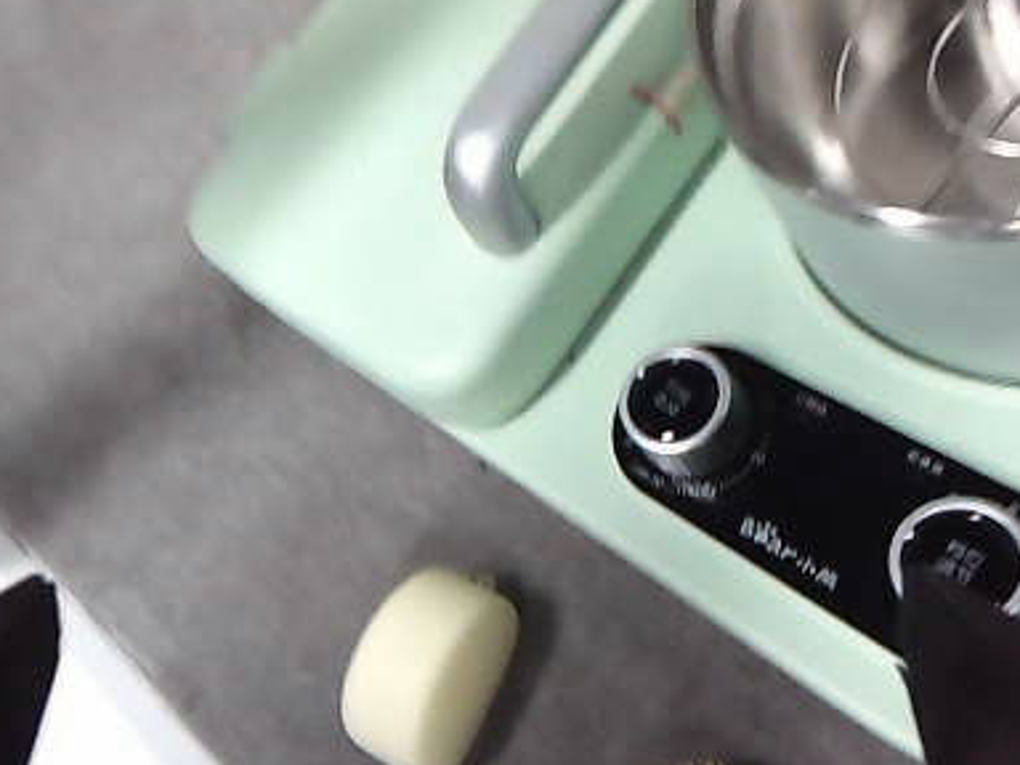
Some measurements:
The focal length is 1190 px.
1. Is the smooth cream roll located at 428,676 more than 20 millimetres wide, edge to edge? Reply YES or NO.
YES
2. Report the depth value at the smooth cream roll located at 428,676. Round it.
That's 37 centimetres.
